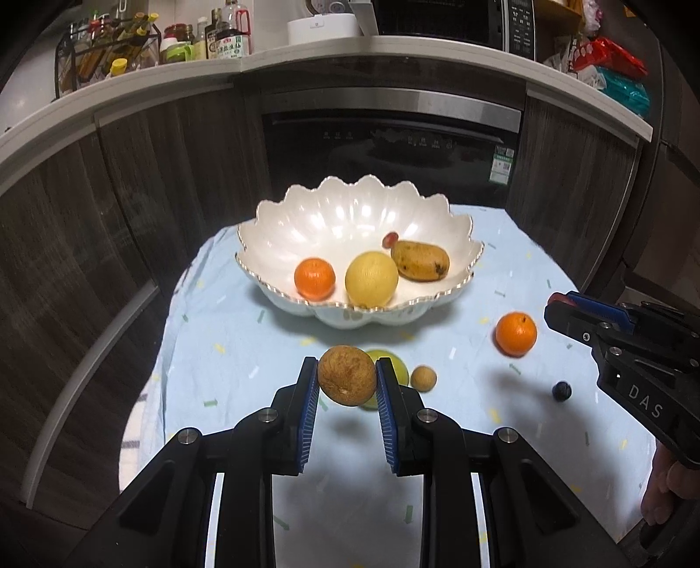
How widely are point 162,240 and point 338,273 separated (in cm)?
37.0

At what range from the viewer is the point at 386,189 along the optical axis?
390mm

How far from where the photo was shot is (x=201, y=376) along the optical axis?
0.743 ft

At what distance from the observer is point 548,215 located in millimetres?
468

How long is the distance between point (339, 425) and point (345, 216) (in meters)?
0.300

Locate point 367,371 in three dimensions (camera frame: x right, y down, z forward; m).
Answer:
(0.008, 0.030, 0.107)

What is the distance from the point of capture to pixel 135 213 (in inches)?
13.55

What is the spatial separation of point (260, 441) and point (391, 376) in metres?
0.056

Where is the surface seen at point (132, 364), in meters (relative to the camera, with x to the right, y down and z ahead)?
(-0.420, 0.131, 0.391)

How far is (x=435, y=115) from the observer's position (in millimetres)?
429

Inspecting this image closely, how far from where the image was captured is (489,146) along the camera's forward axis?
0.427 meters

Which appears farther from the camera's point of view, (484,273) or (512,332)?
(484,273)

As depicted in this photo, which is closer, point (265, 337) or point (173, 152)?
point (265, 337)

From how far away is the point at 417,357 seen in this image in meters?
0.247

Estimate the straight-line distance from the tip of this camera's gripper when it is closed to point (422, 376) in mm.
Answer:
110

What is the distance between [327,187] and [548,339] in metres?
0.372

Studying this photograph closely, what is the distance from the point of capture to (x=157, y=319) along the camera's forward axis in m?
0.449

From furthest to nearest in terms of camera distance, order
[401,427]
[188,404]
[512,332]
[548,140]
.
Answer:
[548,140]
[512,332]
[188,404]
[401,427]

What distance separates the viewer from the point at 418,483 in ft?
0.529

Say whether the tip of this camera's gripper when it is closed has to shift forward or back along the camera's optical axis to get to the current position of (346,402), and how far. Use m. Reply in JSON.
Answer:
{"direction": "back", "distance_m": 0.022}

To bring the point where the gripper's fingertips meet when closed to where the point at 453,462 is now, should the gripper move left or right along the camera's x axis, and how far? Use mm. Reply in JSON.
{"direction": "right", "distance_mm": 27}

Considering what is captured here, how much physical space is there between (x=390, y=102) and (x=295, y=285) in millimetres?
428

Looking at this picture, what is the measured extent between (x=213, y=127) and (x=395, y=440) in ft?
2.102

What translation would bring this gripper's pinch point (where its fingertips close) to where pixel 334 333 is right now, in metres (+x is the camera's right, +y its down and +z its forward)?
(-0.013, 0.001, 0.138)

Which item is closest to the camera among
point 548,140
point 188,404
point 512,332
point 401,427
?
point 401,427

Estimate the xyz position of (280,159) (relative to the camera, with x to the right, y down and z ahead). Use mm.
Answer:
(-168, -351, 602)

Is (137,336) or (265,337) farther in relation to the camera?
(137,336)
